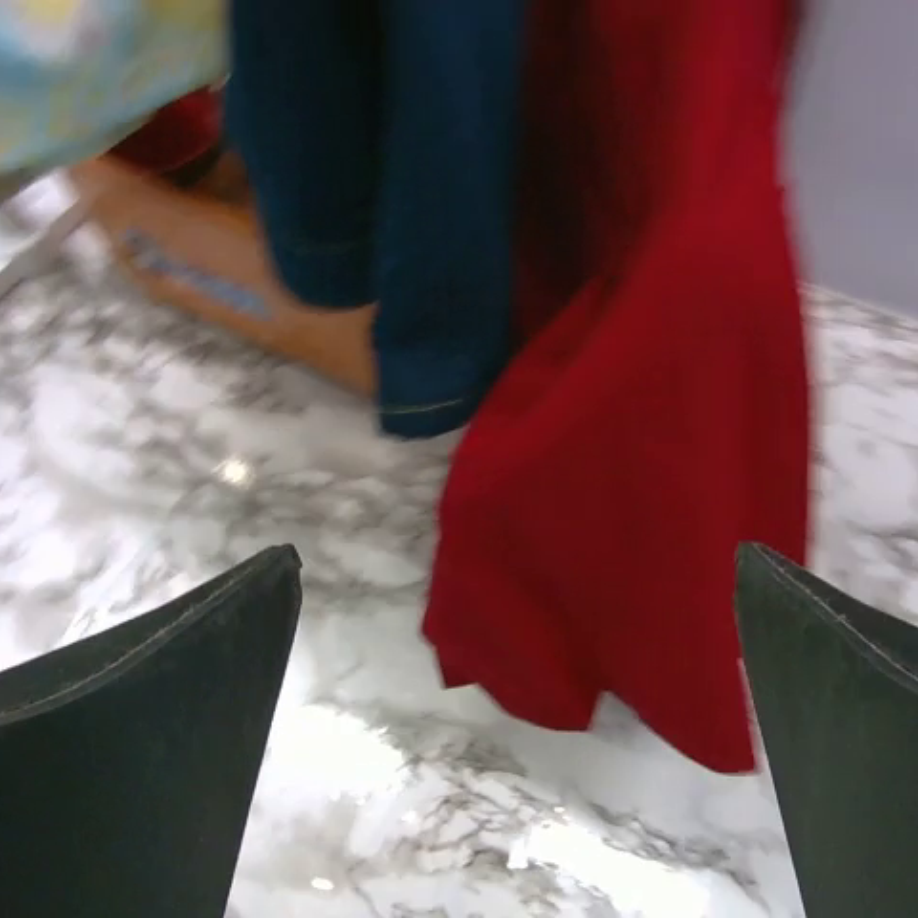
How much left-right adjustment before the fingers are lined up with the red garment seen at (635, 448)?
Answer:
Right 1.4 inches
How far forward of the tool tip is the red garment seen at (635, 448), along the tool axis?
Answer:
~2.8 inches
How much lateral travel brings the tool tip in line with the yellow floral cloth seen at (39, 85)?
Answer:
Left 8.4 inches
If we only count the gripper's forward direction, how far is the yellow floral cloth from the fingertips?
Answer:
~10.2 inches
